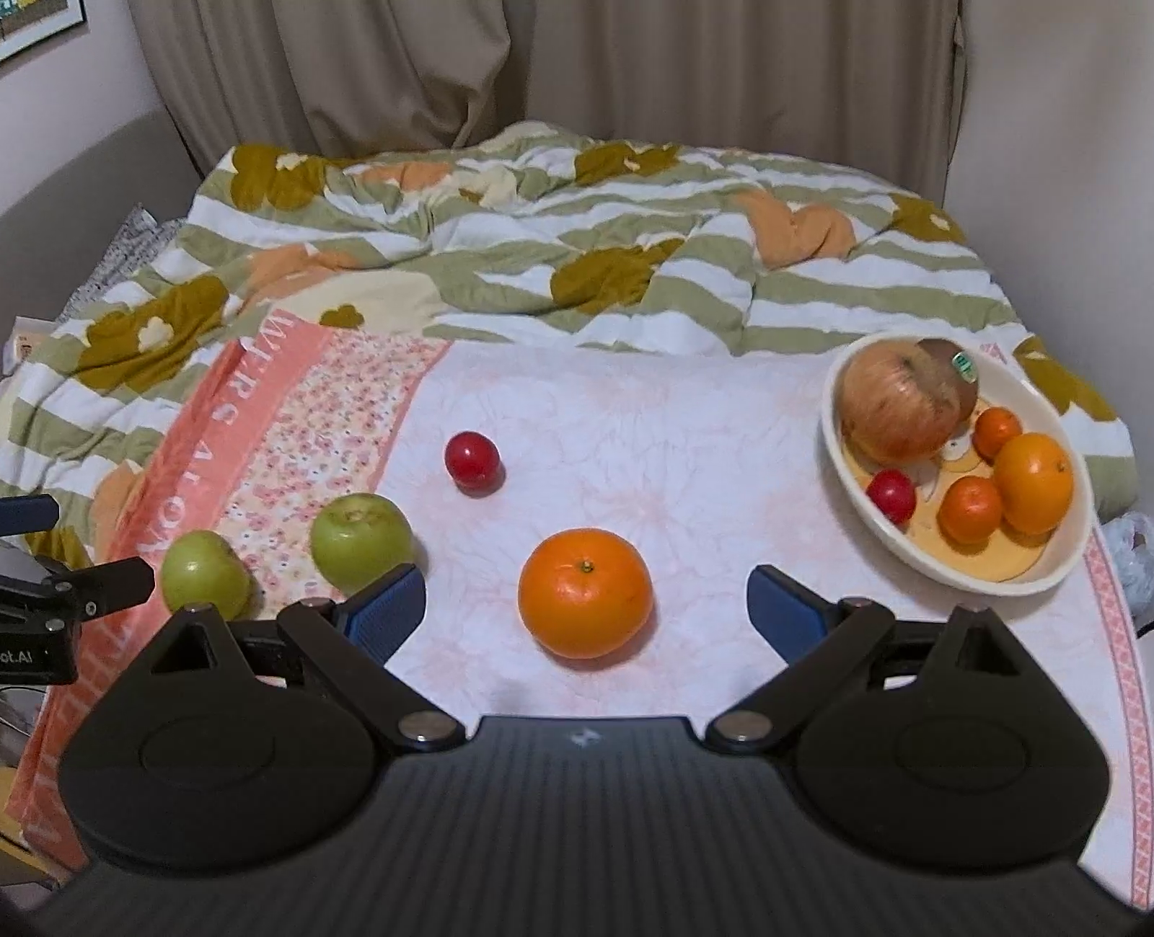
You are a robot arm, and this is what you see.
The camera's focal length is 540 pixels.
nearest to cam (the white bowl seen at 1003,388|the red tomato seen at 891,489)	red tomato
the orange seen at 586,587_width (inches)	2.3
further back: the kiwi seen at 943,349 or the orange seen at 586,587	kiwi
